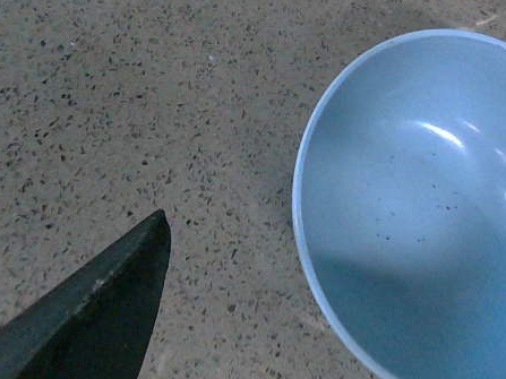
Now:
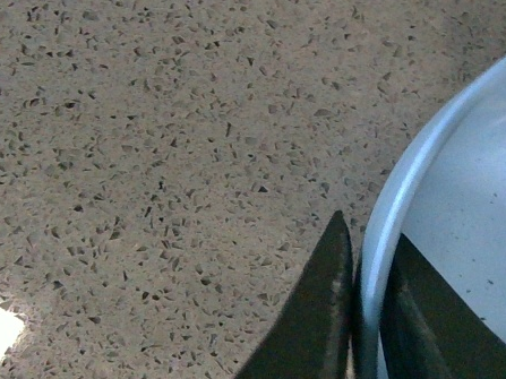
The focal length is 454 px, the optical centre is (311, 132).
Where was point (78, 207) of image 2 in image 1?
[143, 163]
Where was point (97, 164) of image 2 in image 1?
[156, 136]
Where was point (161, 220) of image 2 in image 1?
[199, 173]
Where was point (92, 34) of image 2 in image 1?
[152, 53]
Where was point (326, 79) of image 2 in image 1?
[305, 85]
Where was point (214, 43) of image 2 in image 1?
[232, 61]
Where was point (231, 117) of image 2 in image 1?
[244, 107]
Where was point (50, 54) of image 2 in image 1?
[125, 65]
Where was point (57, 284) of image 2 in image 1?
[129, 214]
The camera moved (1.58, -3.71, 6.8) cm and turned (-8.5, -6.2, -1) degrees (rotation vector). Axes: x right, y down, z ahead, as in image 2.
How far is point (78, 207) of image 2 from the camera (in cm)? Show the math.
Match in image 1: (143, 163)
Lens distortion: small
With the camera's turn undone = (143, 163) rotated by (8.5, 6.2, 1) degrees = (197, 93)
Parallax in x = 197 − 78 = 119 px
Pixels from centre = 197 − 311 = -114 px
Depth = (focal length × move right − pixels from centre × move ahead) / parallax = (454 × 1.58 − (-114) × 6.8) / 119 = (717.32 − (-775.2)) / 119 = 1492.52 / 119 = 12.5 cm
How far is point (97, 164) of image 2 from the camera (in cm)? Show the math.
Match in image 1: (156, 136)
Lens distortion: small
With the camera's turn undone = (156, 136) rotated by (8.5, 6.2, 1) degrees = (208, 67)
Parallax in x = 208 − 97 = 111 px
Pixels from centre = 208 − 311 = -103 px
Depth = (focal length × move right − pixels from centre × move ahead) / parallax = (454 × 1.58 − (-103) × 6.8) / 111 = (717.32 − (-700.4)) / 111 = 1417.72 / 111 = 12.8 cm
